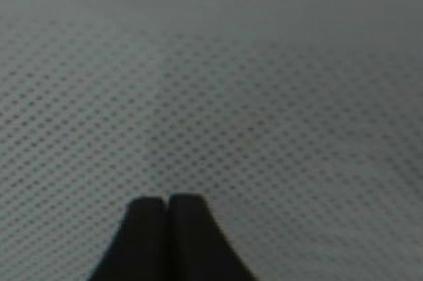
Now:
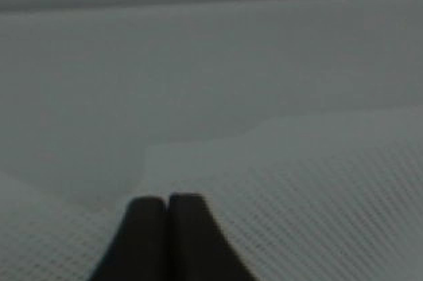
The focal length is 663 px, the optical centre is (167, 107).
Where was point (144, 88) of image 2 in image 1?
out of view
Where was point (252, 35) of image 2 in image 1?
out of view
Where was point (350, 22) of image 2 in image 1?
out of view
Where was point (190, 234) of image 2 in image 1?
on the gripper
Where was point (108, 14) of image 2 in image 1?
out of view
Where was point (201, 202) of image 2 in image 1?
on the gripper
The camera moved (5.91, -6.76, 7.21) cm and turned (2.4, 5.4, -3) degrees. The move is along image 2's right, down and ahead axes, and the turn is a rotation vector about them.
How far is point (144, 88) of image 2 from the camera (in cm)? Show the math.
In image 1: out of view, so can't triangulate
Depth ≈ 11.2 cm
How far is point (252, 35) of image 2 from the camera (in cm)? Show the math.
In image 1: out of view, so can't triangulate
Depth ≈ 11.5 cm
